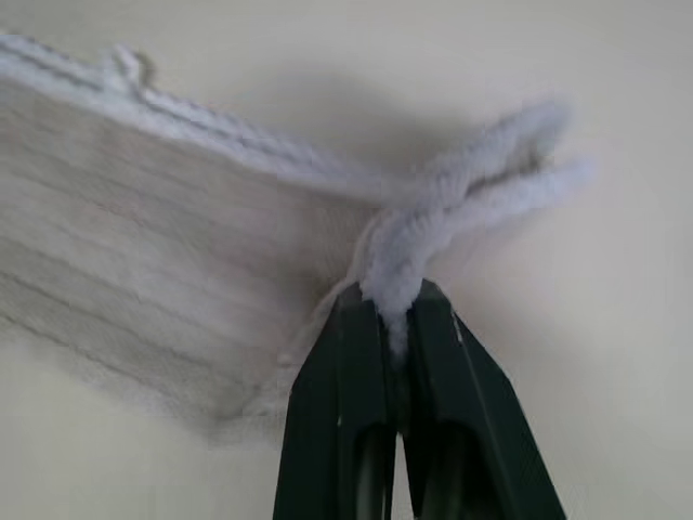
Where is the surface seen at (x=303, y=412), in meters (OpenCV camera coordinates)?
(-0.005, 0.022, 0.062)

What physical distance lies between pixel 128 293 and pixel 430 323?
11.9cm

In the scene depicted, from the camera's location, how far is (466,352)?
0.065 meters

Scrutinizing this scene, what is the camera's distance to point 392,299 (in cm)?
7.4

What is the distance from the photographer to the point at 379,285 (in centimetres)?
7.6

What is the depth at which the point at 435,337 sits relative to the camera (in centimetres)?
6.7

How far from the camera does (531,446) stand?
58 millimetres

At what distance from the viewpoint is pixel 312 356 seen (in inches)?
2.69

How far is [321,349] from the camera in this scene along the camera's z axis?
69 mm

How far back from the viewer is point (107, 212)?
16.2 cm

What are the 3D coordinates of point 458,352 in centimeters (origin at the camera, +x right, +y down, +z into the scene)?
(1.8, 1.4, 6.5)

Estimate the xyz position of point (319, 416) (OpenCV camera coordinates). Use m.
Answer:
(-0.003, 0.023, 0.061)

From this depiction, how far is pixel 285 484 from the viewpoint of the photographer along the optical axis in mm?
56
